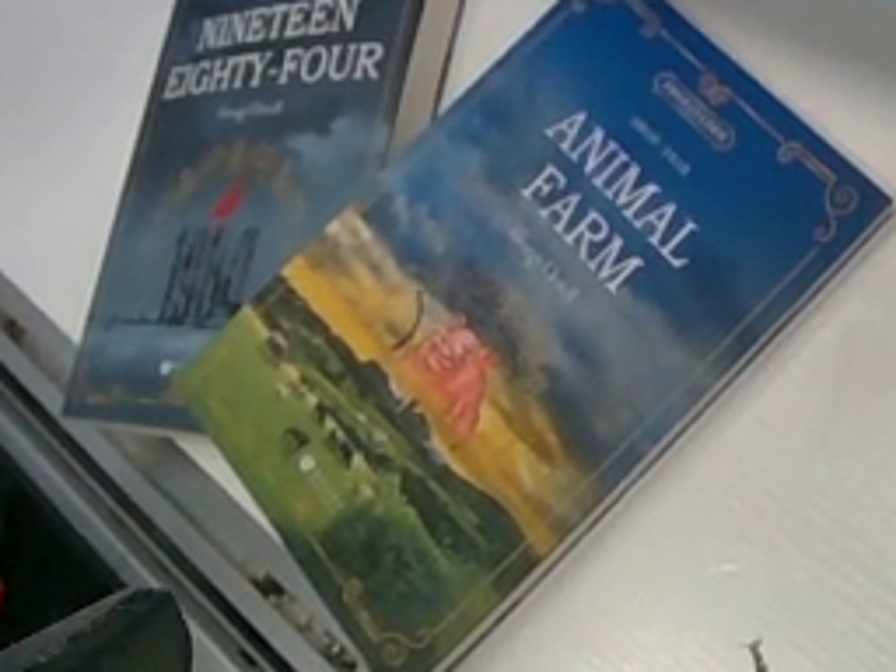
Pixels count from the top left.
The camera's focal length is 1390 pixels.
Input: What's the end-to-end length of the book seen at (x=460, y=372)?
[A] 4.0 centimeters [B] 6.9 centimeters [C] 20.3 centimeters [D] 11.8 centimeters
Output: [C]
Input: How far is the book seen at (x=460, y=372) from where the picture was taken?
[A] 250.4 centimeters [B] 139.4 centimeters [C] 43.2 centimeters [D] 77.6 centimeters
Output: [C]
